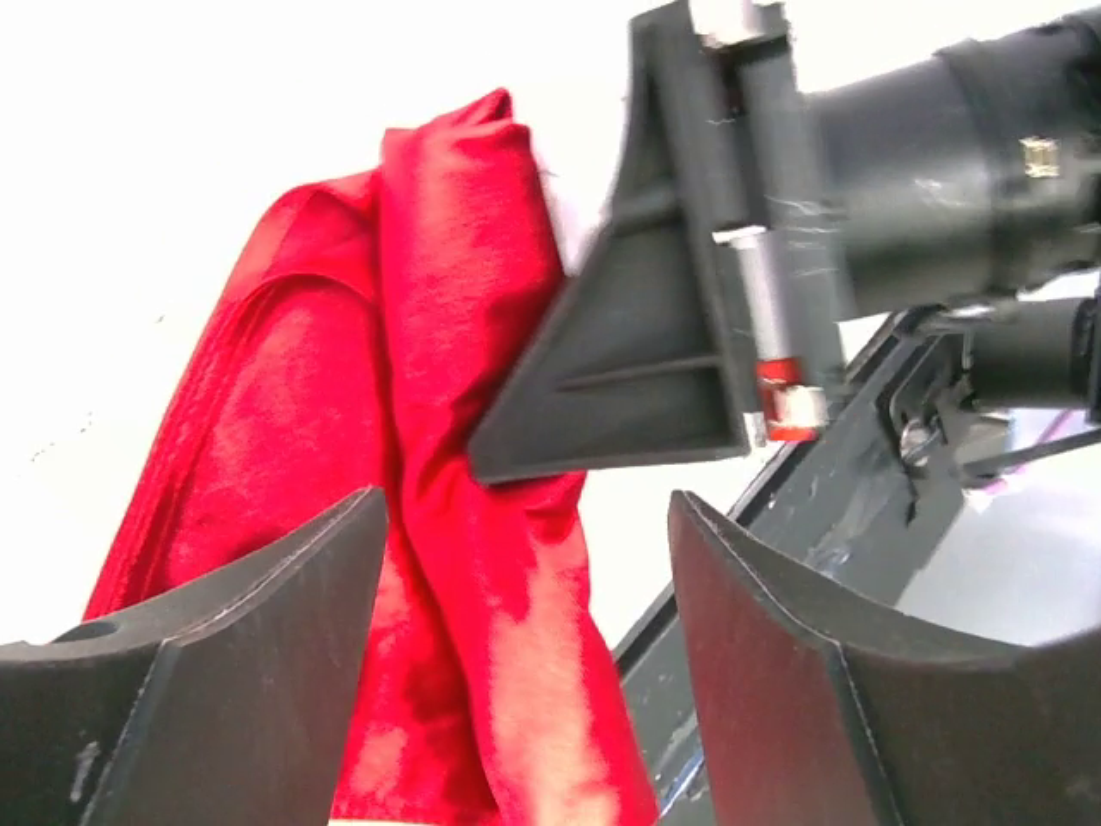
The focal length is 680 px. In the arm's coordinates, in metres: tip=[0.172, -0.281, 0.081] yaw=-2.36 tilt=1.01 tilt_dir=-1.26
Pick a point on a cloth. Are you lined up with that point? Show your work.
Cloth: at (391, 288)
Spot straight below the gripper: (420, 483)
Offset right in the picture ≈ -0.013 m
Offset up in the picture ≈ 0.054 m
Picture right, in the arm's axes = (cos(yaw), sin(yaw)) = (cos(-2.36), sin(-2.36)) = (-0.710, -0.704)
Picture up, in the arm's axes = (-sin(yaw), cos(yaw)) = (0.704, -0.710)
Move = offset right × picture right + offset up × picture up = -0.013 × (-0.710, -0.704) + 0.054 × (0.704, -0.710) = (0.047, -0.029) m
New position = tip + move = (0.172, -0.281) + (0.047, -0.029) = (0.219, -0.310) m
Length of the move = √(0.047² + (-0.029)²) = 0.055 m
Lined up (within 0.02 m)? 0.055 ≥ 0.02, so no
